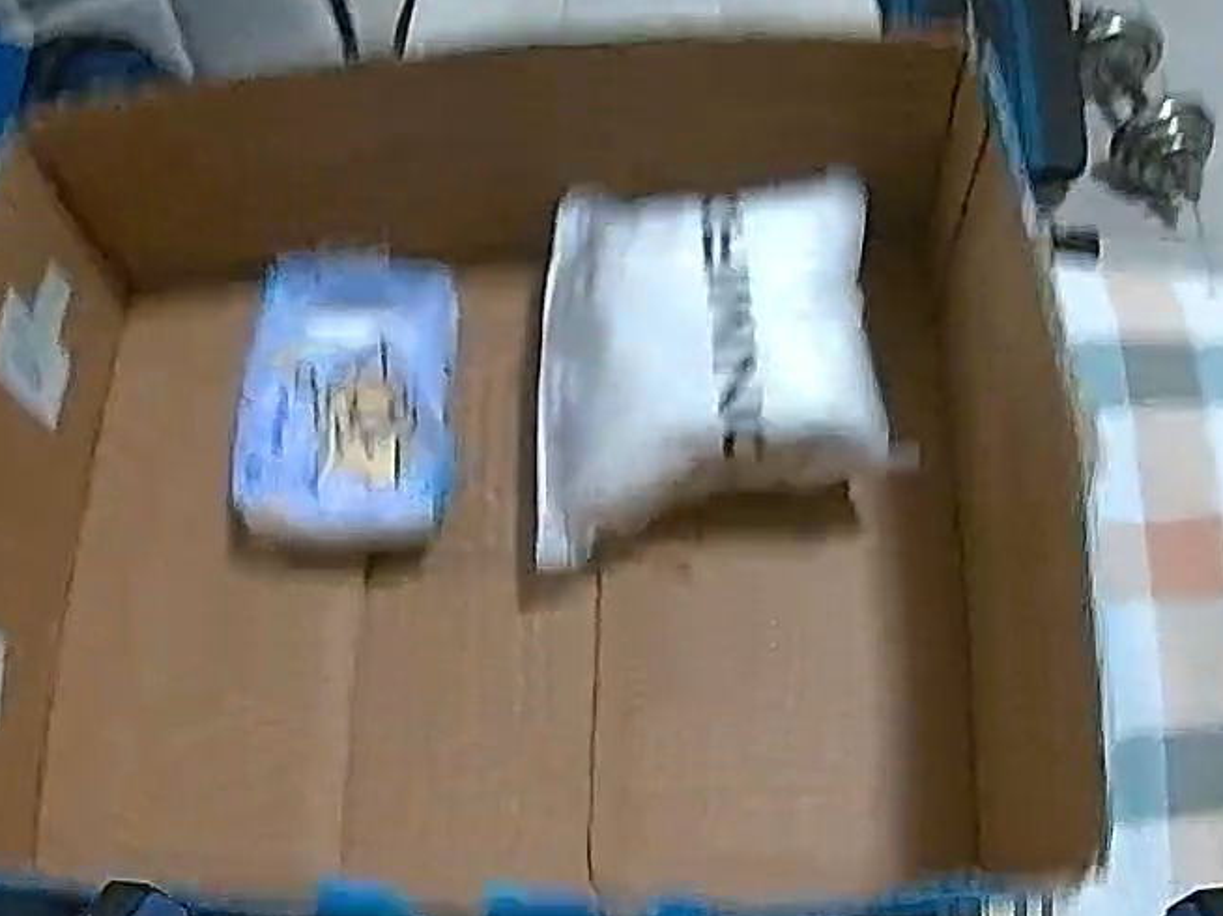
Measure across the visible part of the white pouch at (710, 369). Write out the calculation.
True size ~ 10.5 cm
Opposite edges: (539, 384), (869, 356)
Apparent size = sqrt((869 - 539)**2 + (384 - 356)**2) = 331 px
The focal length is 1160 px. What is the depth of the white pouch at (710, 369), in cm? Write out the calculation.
Depth = focal length * true size / apparent size = 1160 * 10.5 / 331 = 36.8 cm
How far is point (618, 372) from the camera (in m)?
0.344
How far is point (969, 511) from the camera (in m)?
0.362
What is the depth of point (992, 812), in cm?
32.9
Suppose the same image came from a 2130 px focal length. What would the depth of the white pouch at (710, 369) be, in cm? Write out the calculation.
Depth = focal length * true size / apparent size = 2130 * 10.5 / 331 = 67.6 cm
